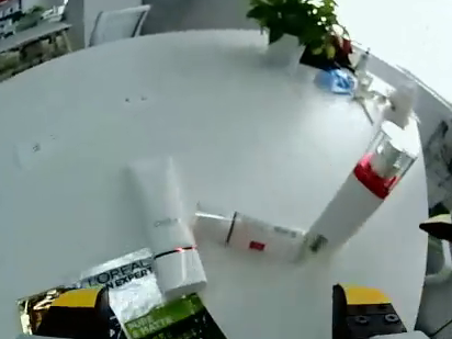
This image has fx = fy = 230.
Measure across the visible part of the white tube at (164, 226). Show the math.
Actual size ≈ 3.9 cm
Edge pixels: (147, 232), (185, 221)
Apparent size = √((185 - 147)² + (232 - 221)²) = 40 px
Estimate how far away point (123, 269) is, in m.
0.204
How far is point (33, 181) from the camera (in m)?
0.254
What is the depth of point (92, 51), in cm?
66.3
